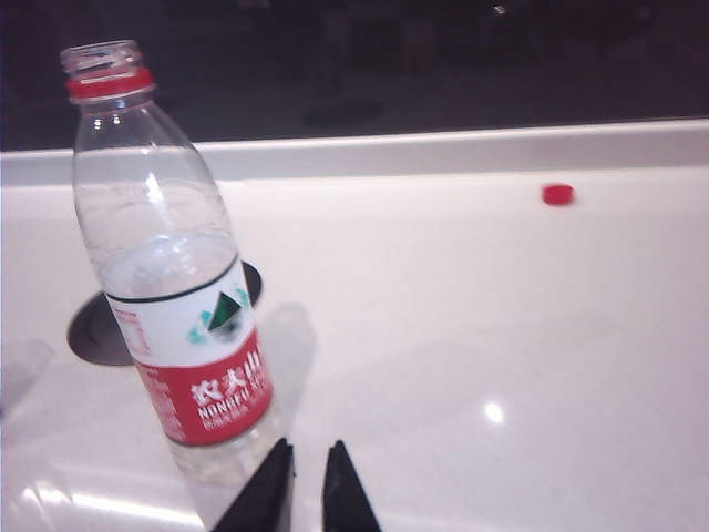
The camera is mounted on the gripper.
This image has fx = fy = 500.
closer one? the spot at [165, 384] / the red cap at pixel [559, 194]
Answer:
the spot at [165, 384]
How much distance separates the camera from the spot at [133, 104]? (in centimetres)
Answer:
19.7 centimetres
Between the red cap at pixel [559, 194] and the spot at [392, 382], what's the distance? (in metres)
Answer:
0.338 metres
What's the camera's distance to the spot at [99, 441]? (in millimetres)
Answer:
323 millimetres
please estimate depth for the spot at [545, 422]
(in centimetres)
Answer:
30.0 centimetres
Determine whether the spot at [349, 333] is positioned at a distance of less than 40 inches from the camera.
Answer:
yes
